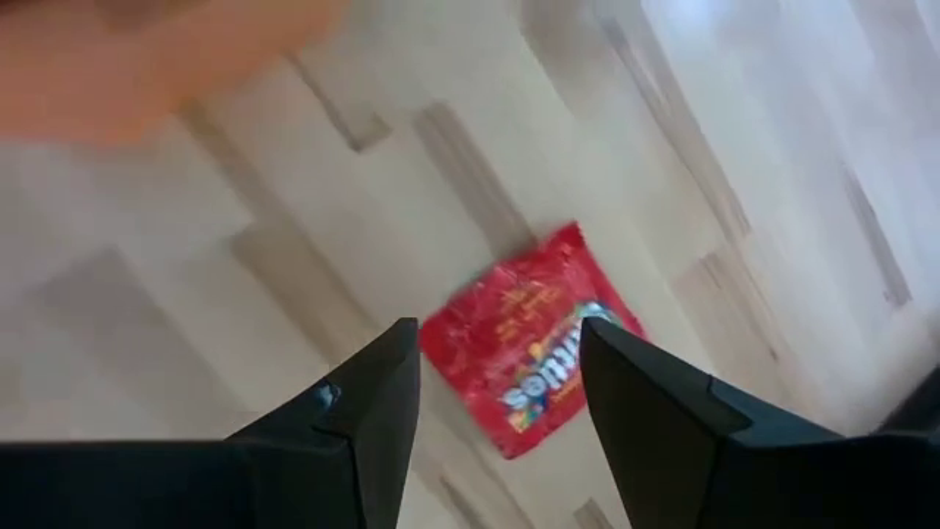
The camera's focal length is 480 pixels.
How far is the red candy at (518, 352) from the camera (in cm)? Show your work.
Actual size ~ 8.1 cm
Endpoints: (462, 397), (608, 283)
Apparent size = sqrt((608 - 462)**2 + (397 - 283)**2) = 185 px
Distance = focal length * actual size / apparent size = 480 * 8.1 / 185 = 21.0 cm
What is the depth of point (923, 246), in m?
0.272
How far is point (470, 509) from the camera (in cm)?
20.3
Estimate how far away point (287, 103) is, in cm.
17.7
